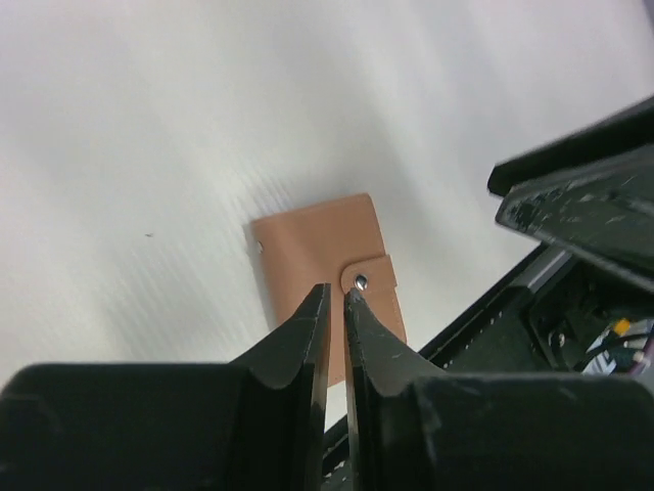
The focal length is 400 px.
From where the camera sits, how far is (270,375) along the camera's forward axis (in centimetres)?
7.0

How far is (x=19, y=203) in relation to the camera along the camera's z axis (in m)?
0.188

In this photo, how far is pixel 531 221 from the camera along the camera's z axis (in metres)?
0.141

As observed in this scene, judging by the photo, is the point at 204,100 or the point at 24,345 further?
the point at 204,100

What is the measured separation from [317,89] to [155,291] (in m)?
0.158

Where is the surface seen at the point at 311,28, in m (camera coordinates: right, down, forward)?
(-0.014, -0.142, 0.259)

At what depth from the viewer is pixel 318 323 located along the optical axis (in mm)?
110

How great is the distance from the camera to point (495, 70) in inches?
12.94

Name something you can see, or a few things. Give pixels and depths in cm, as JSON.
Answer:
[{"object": "card holder", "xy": [322, 240], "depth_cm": 23.4}]

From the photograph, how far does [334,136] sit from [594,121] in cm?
28.3

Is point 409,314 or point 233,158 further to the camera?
point 409,314

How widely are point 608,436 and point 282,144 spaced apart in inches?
9.26

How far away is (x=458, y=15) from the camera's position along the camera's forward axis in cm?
31.5

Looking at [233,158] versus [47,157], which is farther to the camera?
[233,158]

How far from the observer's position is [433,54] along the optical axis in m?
0.302

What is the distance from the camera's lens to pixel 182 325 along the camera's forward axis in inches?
8.52

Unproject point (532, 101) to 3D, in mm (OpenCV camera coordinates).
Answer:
(175, -126, 346)

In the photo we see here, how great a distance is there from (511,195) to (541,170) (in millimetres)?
28
